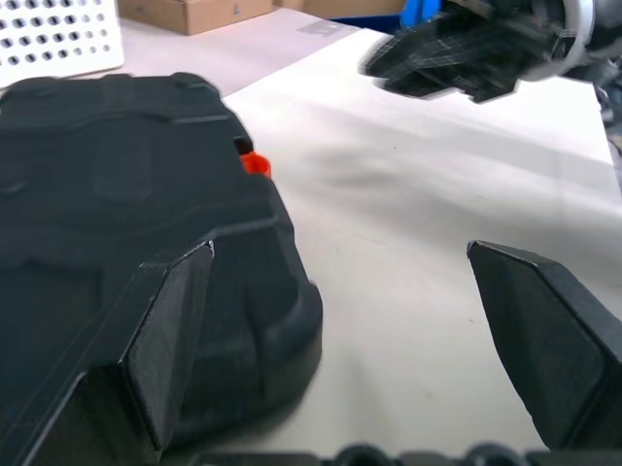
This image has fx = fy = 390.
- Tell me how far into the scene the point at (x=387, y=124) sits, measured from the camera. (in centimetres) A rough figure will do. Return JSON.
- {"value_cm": 38}
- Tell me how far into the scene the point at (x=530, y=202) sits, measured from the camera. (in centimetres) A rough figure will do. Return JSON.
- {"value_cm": 31}
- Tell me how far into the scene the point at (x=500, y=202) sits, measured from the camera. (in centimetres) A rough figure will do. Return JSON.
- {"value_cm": 30}
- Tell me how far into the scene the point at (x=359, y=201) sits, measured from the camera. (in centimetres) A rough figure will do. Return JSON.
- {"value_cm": 28}
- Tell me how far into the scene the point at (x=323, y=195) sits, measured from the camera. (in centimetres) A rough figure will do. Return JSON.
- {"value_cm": 28}
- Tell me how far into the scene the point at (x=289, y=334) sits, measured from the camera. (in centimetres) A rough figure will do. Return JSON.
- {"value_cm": 13}
